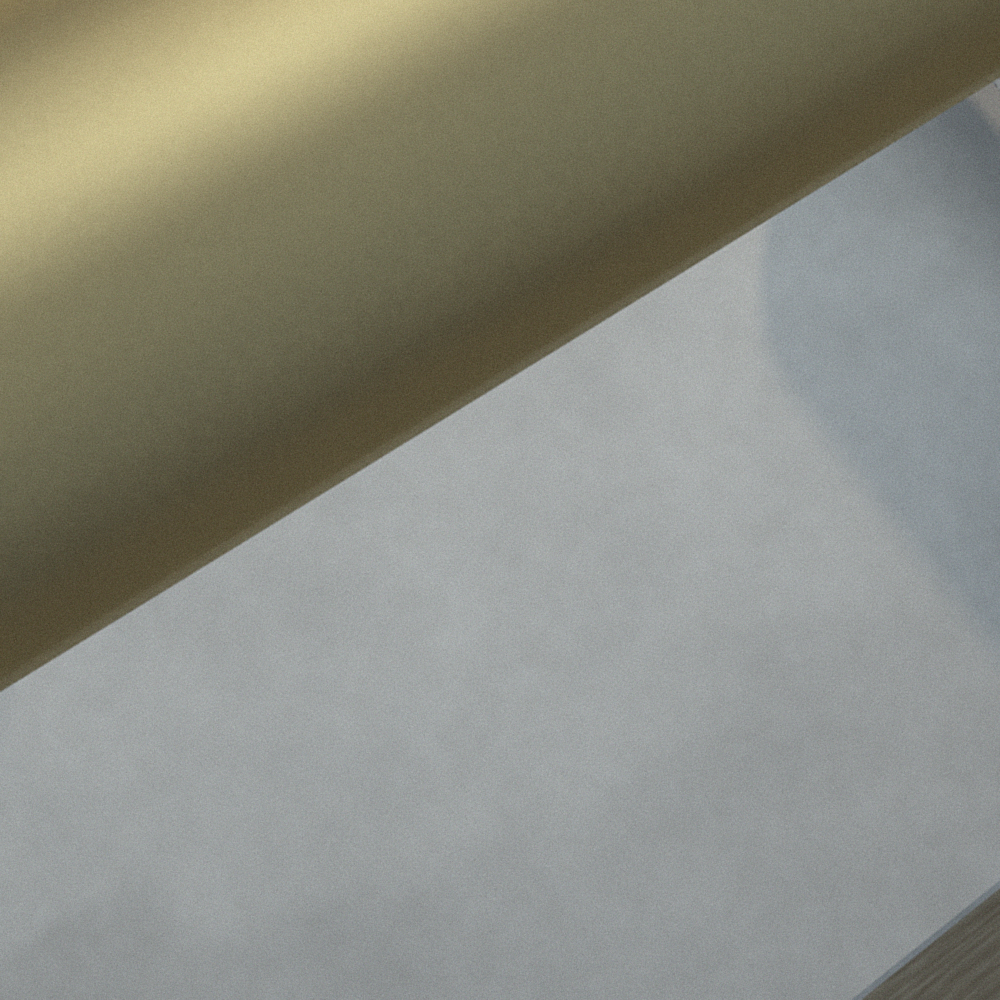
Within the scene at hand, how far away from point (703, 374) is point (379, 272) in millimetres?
473

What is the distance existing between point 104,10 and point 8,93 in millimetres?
13

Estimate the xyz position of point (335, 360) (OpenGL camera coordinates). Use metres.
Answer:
(-0.016, 0.013, -0.187)

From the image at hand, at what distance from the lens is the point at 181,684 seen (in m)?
0.625

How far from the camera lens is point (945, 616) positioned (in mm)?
630

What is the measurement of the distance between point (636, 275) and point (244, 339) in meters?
0.049

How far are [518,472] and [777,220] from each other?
0.124 m

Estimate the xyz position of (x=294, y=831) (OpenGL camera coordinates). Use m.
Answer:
(-0.063, -0.102, -0.612)

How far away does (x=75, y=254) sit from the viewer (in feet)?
0.568

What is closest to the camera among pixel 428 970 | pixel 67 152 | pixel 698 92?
pixel 67 152

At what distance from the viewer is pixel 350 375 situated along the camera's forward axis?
189 mm

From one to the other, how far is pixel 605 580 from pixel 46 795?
0.187m

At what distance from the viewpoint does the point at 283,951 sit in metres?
0.602

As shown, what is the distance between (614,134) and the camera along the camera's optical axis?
196 mm

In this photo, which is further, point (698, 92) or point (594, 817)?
point (594, 817)

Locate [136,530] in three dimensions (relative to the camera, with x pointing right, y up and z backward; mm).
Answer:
(-34, -3, -184)

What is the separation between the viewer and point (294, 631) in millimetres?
629

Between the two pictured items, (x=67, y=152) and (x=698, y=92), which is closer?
(x=67, y=152)

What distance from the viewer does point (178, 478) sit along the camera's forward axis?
18.2 centimetres

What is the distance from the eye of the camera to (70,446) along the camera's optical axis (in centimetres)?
17.5

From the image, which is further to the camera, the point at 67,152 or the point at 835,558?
the point at 835,558

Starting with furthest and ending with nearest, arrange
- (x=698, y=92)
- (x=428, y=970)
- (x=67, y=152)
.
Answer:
(x=428, y=970) → (x=698, y=92) → (x=67, y=152)
